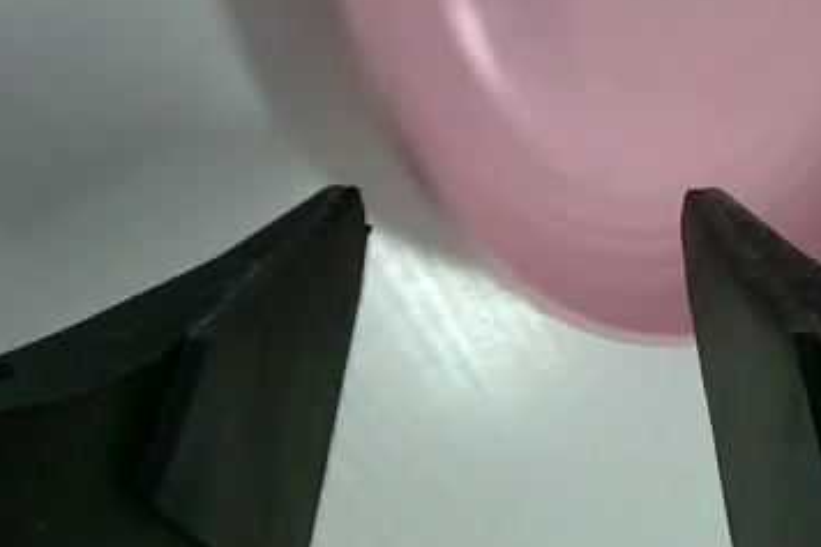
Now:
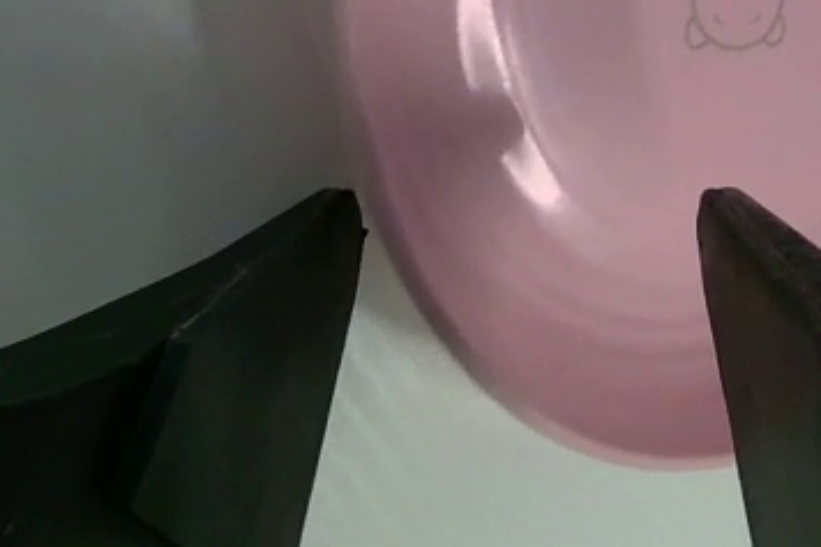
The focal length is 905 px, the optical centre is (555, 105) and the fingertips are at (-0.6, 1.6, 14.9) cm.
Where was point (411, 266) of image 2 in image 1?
[423, 175]
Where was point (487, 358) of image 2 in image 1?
[493, 249]
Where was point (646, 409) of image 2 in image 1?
[625, 302]
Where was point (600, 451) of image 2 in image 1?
[595, 327]
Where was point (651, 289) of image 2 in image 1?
[624, 206]
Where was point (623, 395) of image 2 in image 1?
[604, 291]
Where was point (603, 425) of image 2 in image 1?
[595, 309]
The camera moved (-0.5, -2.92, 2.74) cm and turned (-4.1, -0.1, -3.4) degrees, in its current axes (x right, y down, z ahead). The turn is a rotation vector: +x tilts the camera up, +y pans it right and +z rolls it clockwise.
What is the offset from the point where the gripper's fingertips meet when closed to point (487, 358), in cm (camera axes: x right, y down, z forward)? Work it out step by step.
In image 1: (493, 249)
Lens distortion: small
Corrected for the turn = (493, 249) rotated by (4.1, 0.1, 3.4) degrees = (489, 179)
Disparity in y = 179 - 358 = -179 px
Pixels from centre = 179 - 105 = 74 px
Depth = (focal length * move down - pixels from centre * move ahead) / disparity = (905 * (-2.92) - 74 * 2.74) / (-179) = (-2642.6 - 202.76) / (-179) = -2845.36 / (-179) = 15.9 cm
Right of the camera = (x - centre x) * depth / focal length = (487 - 555) * 15.9 / 905 = -1.2 cm
Down from the camera = (y - centre y) * depth / focal length = (358 - 105) * 15.9 / 905 = 4.4 cm
Offset = (right, down, depth) - fingertips = (-1.2, 4.4, 15.9) - (-0.6, 1.6, 14.9) = (-0.6, 2.8, 1.0) cm
Would closing now pinch that exact spot? no
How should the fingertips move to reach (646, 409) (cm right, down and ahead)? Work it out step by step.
In image 1: (625, 302)
Lens distortion: small
Corrected for the turn = (625, 302) rotated by (4.1, 0.1, 3.4) degrees = (616, 239)
Disparity in y = 239 - 409 = -170 px
Pixels from centre = 239 - 105 = 134 px
Depth = (focal length * move down - pixels from centre * move ahead) / disparity = (905 * (-2.92) - 134 * 2.74) / (-170) = (-2642.6 - 367.16) / (-170) = -3009.76 / (-170) = 17.7 cm
Right of the camera = (x - centre x) * depth / focal length = (646 - 555) * 17.7 / 905 = 1.8 cm
Down from the camera = (y - centre y) * depth / focal length = (409 - 105) * 17.7 / 905 = 5.9 cm
Offset = (right, down, depth) - fingertips = (1.8, 5.9, 17.7) - (-0.6, 1.6, 14.9) = (2.4, 4.3, 2.8) cm
Would closing now pinch that exact spot? no
